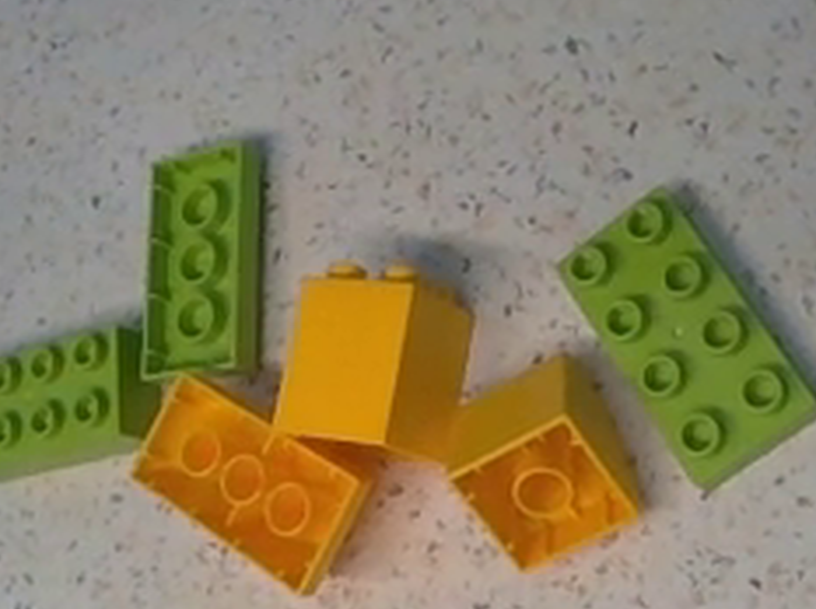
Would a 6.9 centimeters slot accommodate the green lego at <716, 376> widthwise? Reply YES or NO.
YES
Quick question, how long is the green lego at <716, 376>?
6.3 centimeters
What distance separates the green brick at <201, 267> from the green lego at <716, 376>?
15.1 centimeters
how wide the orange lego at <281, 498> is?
3.0 centimeters
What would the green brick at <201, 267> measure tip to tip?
6.4 centimeters
